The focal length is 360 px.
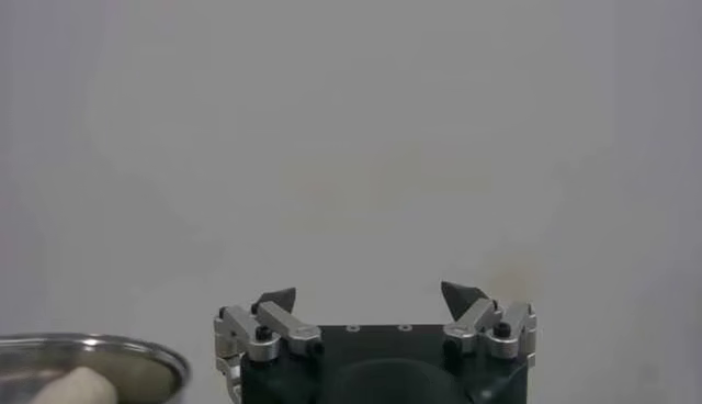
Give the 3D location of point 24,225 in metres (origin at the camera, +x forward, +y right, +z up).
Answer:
(0.680, -0.626, -0.032)

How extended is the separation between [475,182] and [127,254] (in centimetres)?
63.5

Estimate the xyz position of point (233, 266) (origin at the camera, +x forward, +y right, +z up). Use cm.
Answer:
(64.1, -21.4, -10.2)

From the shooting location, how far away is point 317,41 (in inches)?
26.45

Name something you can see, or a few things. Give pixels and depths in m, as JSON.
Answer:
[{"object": "steamer", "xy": [89, 357], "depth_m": 0.413}]

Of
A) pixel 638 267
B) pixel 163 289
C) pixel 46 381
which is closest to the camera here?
pixel 46 381

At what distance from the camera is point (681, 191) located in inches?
22.32

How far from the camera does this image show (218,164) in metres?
0.667

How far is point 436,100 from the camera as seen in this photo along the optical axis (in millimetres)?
632

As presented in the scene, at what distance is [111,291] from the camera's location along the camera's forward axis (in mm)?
652

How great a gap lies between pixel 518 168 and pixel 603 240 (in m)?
0.173

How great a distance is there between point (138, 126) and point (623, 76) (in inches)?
34.17

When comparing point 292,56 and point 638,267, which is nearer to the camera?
point 638,267

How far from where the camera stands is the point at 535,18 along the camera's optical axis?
631mm

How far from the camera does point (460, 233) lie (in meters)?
0.597

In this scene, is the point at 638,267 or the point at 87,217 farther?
the point at 87,217

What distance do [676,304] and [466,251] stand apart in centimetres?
31.8

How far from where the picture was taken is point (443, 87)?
2.079 ft
